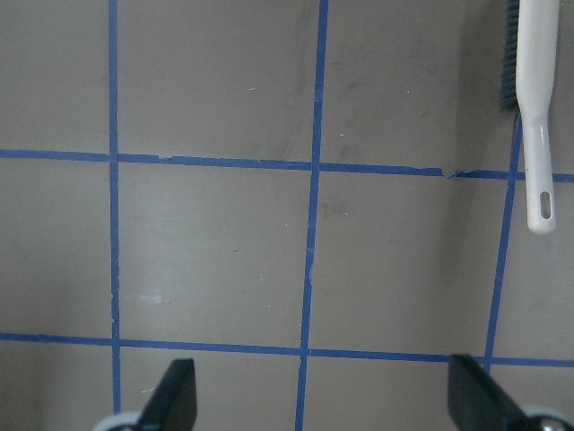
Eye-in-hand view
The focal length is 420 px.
What forward distance along the gripper's pointing direction separates the fingertips from the white brush handle at (539, 13)? Report lengths in centimetres.
about 28.7 cm
on the wrist cam picture how far up or down is the white brush handle at (539, 13) from where the fingers aim
Report lengths in centimetres.
up: 23.5 cm
My fingers vs the white brush handle at (539, 13): how far apart, left to right? Report lengths in centimetres.
right: 23.9 cm
